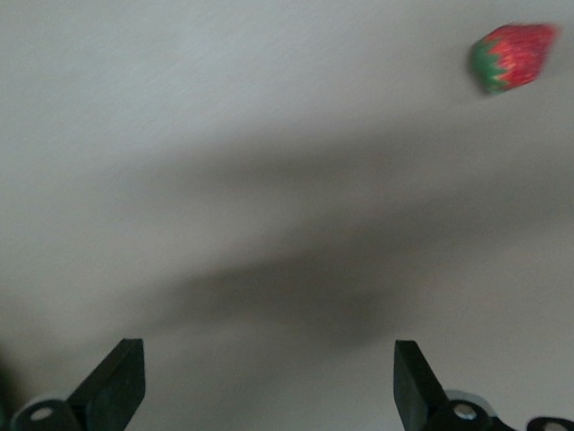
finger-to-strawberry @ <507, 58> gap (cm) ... 17.5
